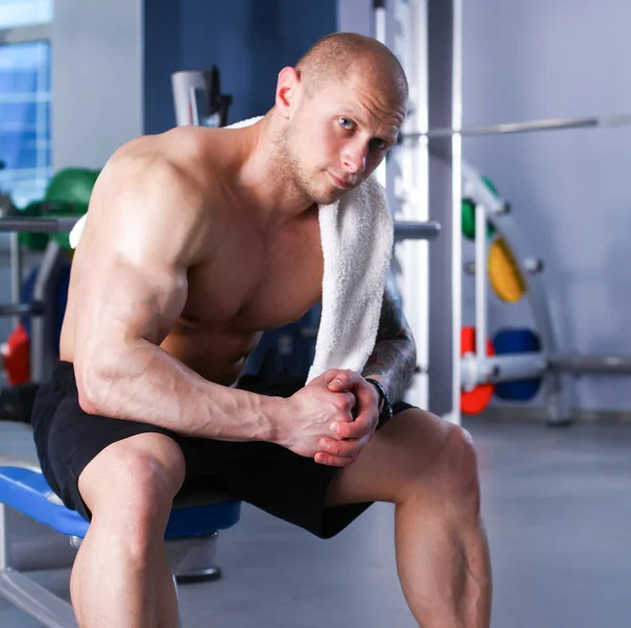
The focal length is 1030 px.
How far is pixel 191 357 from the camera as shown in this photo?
4.88 ft

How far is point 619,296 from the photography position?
16.0ft

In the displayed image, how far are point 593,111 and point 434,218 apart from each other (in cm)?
123

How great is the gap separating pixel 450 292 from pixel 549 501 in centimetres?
133

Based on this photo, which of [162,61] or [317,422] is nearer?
[317,422]

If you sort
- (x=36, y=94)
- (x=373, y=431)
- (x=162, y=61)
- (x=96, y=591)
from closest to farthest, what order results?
(x=96, y=591), (x=373, y=431), (x=162, y=61), (x=36, y=94)

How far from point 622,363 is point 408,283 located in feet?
3.84

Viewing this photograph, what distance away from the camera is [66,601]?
6.50 ft

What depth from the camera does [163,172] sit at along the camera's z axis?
1295 millimetres

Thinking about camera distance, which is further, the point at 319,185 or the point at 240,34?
the point at 240,34

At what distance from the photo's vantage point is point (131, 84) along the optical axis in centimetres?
519

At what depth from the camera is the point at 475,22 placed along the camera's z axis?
518cm

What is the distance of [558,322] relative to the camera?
16.6 feet

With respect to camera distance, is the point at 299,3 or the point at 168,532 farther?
the point at 299,3

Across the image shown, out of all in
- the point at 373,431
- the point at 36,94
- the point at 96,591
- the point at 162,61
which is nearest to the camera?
the point at 96,591

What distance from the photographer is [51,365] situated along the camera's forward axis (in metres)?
4.66

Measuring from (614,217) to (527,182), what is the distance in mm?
461

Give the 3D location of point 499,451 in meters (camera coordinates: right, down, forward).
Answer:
(0.70, 0.53, 3.94)

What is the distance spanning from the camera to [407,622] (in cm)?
187

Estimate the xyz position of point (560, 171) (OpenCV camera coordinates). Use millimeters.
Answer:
(1180, -684, 4968)

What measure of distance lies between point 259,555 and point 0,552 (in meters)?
0.60

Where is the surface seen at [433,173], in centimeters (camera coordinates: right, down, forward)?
(48, -57, 418)

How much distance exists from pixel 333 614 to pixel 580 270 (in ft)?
11.1
